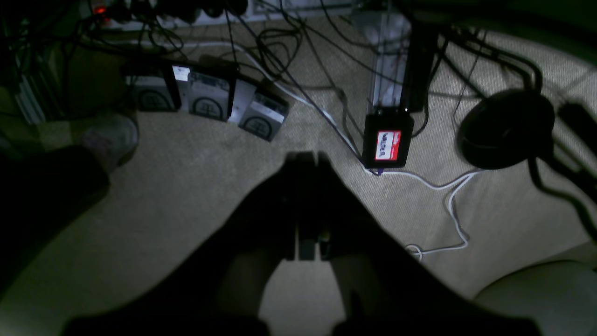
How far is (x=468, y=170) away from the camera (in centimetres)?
66.7

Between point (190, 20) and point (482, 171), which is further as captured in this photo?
point (482, 171)

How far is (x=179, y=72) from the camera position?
1.637ft

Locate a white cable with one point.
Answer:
(451, 209)

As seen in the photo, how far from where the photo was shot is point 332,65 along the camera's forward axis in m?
0.526

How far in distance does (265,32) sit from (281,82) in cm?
10.1

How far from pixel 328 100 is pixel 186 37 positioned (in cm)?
31.4

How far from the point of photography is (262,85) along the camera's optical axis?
548 mm

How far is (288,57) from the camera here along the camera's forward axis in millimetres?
519

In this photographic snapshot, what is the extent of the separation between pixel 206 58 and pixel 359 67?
320 mm

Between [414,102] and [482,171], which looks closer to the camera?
[414,102]

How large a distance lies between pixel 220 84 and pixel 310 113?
203 millimetres

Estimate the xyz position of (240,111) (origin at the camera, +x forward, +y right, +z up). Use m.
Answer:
(0.547, -0.135, 0.127)

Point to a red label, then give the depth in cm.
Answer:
(388, 142), 52.8 cm

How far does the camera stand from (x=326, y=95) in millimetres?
562

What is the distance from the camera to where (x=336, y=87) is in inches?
21.67

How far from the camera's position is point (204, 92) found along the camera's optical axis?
518 mm

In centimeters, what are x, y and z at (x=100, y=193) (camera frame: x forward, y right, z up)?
(54.8, -44.3, -5.0)
